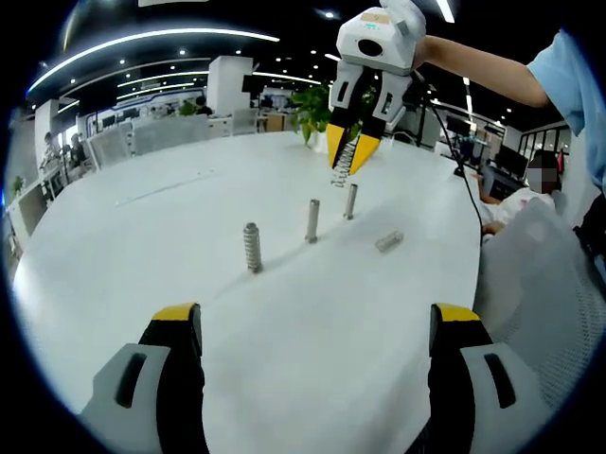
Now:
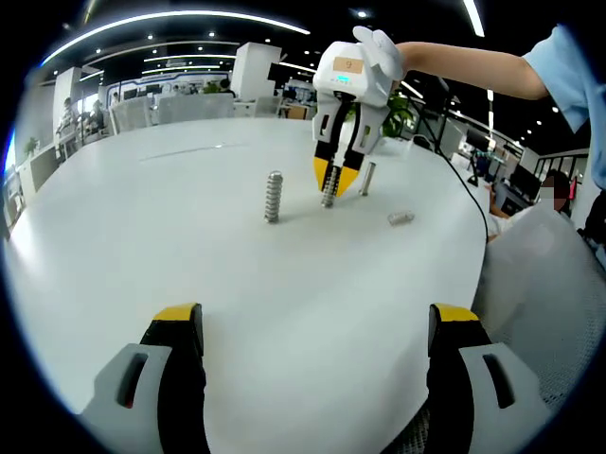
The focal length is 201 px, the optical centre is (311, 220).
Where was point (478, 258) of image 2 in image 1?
[474, 265]
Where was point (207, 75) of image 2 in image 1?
[183, 93]
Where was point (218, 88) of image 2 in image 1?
[194, 106]
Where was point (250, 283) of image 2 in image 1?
[243, 344]
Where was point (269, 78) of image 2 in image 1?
[243, 90]
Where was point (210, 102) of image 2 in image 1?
[187, 124]
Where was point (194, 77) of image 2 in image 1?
[170, 96]
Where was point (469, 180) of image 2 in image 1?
[455, 171]
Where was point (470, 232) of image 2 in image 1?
[463, 237]
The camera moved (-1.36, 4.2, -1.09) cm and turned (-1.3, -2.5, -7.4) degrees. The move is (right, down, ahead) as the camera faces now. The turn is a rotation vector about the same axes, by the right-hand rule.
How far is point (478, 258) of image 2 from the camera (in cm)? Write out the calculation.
Same point in image 1: (474, 265)
Lens distortion: too large to triangulate
Depth by eye ≈ 23.8 cm
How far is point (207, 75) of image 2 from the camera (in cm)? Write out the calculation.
Same point in image 1: (183, 93)
Lens distortion: too large to triangulate
Depth by eye ≈ 395.3 cm
